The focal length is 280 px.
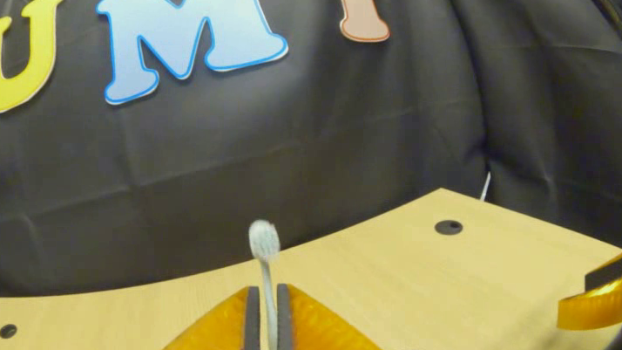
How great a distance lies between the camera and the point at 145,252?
0.51 metres

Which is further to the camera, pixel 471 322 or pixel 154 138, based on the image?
pixel 154 138

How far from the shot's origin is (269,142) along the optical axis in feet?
1.98

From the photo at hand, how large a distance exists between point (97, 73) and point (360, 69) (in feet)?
2.13

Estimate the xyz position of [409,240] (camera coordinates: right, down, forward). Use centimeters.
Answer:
(18.9, 13.8, 49.3)

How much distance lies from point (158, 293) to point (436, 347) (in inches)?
17.70

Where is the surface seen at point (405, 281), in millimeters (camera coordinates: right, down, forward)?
(151, 182, 384)

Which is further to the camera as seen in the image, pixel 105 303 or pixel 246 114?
pixel 246 114

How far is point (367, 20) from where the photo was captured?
686mm

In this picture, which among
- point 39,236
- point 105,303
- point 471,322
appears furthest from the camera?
point 39,236

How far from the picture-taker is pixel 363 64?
68.8 centimetres

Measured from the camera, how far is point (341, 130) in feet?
2.20

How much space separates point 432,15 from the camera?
2.514 feet

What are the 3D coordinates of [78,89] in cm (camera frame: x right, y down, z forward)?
(-50.3, -21.9, 43.0)

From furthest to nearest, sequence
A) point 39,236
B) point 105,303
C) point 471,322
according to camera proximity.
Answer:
1. point 39,236
2. point 105,303
3. point 471,322

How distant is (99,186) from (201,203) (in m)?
0.23

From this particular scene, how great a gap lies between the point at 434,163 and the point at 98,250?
3.074 feet

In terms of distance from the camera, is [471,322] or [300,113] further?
[300,113]

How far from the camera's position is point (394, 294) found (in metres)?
0.36

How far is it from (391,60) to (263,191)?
0.55 meters

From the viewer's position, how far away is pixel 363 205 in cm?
70.8

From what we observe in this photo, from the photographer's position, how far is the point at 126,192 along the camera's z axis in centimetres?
49.3

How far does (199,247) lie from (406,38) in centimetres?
88.1
